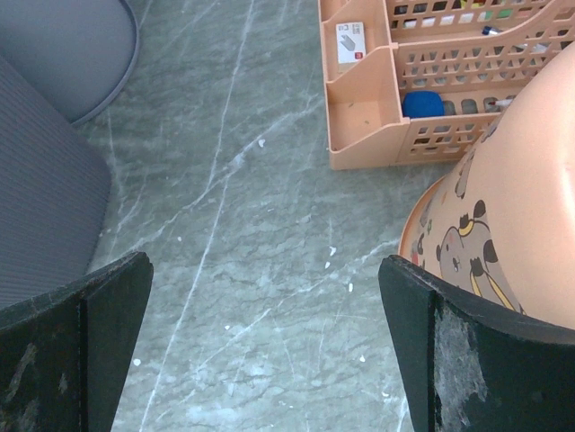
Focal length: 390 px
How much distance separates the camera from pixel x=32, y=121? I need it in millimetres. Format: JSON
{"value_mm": 317}
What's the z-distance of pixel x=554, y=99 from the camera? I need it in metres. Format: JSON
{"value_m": 0.168}
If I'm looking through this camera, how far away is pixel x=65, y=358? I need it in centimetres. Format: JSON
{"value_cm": 9.0}
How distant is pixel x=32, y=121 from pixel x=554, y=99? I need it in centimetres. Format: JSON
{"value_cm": 36.0}
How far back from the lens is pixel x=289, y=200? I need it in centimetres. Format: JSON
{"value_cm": 42.2}
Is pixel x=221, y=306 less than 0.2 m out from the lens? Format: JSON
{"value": false}
